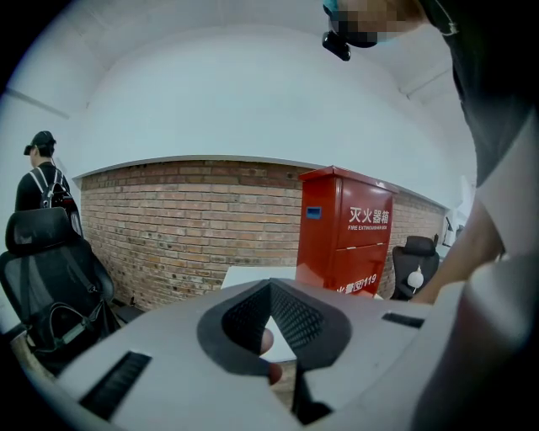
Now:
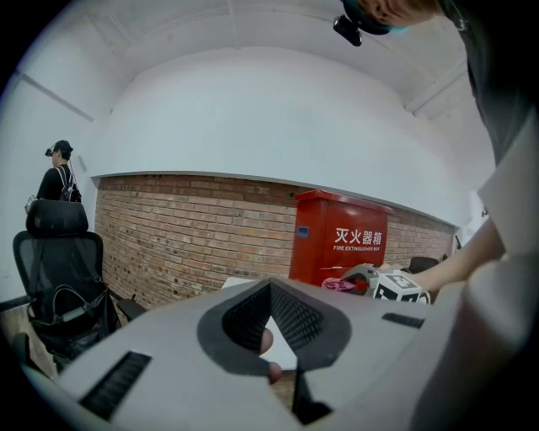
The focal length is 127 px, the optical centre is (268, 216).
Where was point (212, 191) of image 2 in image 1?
[204, 176]
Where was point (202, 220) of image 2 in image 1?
[195, 208]
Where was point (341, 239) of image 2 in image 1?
[355, 218]
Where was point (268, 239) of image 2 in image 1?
[268, 224]
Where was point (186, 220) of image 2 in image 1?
[178, 210]
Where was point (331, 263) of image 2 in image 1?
[345, 243]
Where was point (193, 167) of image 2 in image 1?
[181, 152]
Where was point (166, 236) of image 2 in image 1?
[158, 231]
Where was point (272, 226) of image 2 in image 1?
[271, 209]
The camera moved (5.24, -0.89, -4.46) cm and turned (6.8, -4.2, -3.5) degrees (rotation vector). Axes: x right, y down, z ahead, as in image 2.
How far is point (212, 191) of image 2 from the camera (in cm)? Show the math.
In image 1: (204, 176)
Lens distortion: too large to triangulate
Depth by eye ≈ 86.0 cm
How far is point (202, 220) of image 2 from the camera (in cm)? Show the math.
In image 1: (195, 208)
Lens distortion: too large to triangulate
Depth by eye ≈ 85.0 cm
